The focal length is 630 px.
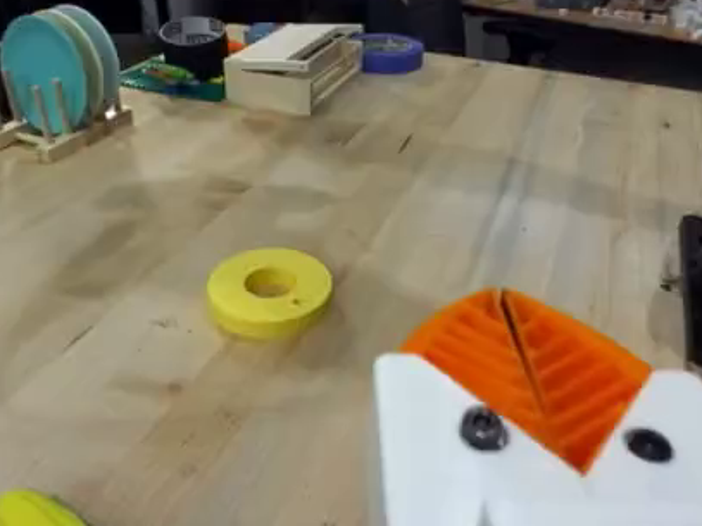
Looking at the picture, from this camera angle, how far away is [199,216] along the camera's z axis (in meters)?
0.557

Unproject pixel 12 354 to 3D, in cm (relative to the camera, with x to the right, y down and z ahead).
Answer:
(-22.1, 6.0, 40.7)

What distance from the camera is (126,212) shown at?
22.02 inches

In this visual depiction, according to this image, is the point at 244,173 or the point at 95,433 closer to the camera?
the point at 95,433

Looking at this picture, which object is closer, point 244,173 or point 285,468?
point 285,468

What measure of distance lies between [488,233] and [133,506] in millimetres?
356

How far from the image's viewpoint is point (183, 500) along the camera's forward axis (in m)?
0.321

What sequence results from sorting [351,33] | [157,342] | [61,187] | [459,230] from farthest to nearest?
[351,33]
[61,187]
[459,230]
[157,342]

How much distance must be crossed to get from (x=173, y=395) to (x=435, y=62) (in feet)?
2.340

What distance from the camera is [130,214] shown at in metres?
0.557

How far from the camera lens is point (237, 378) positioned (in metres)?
0.394

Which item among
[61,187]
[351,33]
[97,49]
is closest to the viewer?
[61,187]

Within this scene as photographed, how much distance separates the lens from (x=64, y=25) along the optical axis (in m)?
0.625

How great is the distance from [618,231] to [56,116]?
0.563m

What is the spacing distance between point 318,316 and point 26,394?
189mm

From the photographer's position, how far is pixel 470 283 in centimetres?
48.3

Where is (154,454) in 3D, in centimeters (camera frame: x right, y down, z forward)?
(-10.9, 10.6, 34.4)

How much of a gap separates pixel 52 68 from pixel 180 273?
12.15 inches

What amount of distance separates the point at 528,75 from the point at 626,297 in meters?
0.522

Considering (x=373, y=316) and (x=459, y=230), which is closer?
(x=373, y=316)

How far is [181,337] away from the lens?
42.4cm

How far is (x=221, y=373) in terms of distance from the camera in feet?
1.304

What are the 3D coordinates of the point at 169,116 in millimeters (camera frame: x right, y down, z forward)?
(-213, -172, 742)
